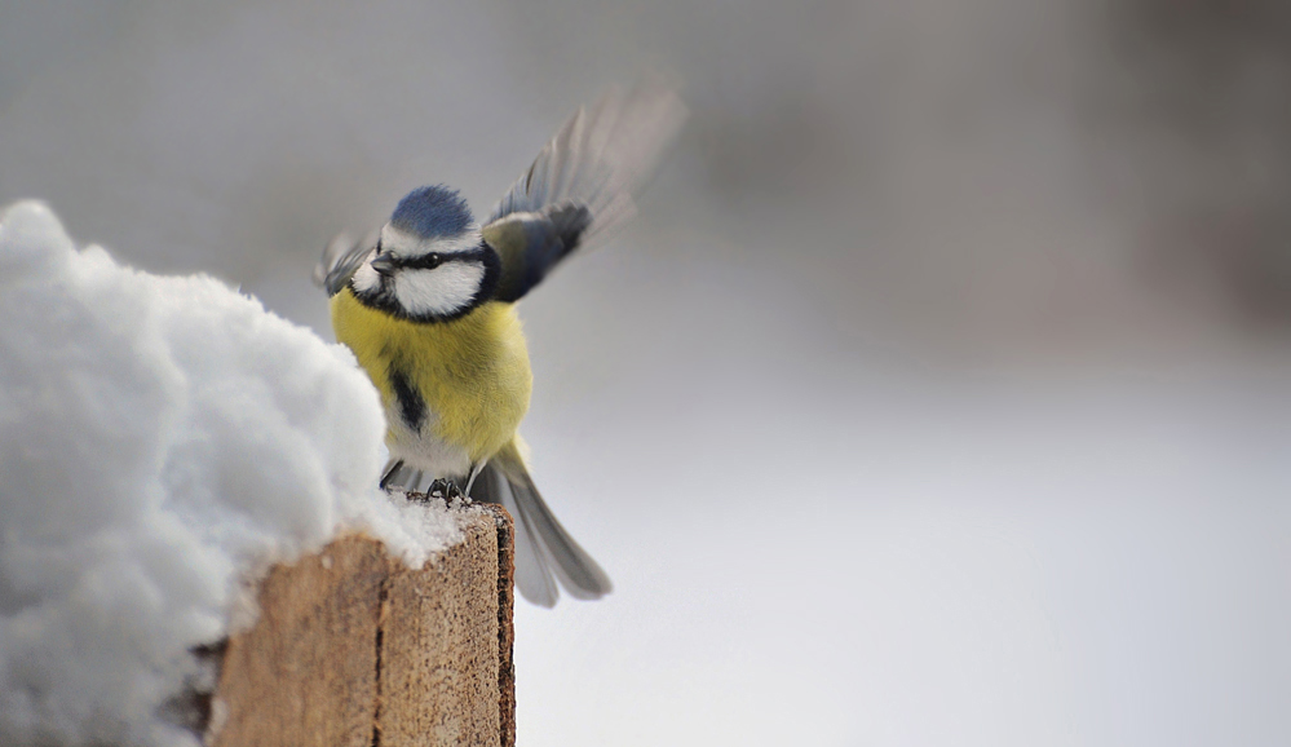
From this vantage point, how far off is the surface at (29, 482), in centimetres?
About 15.5 centimetres.
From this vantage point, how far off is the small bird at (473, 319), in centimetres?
About 27.8 centimetres.
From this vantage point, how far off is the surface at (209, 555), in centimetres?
About 15.7 centimetres.
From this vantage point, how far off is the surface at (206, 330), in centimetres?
About 16.9 centimetres.
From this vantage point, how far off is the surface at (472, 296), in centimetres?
About 28.1 centimetres.
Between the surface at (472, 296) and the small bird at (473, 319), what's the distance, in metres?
About 0.006 metres.
